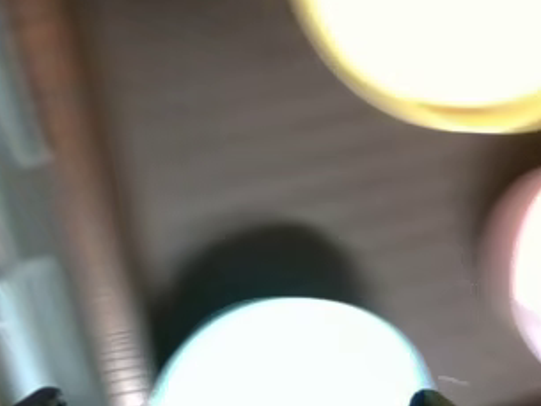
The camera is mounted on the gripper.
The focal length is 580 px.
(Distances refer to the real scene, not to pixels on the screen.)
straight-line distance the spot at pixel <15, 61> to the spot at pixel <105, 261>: 3.8 in
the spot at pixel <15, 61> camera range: 9.7 in
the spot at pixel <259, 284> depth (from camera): 11.2 in
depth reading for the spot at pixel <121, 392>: 10.7 in
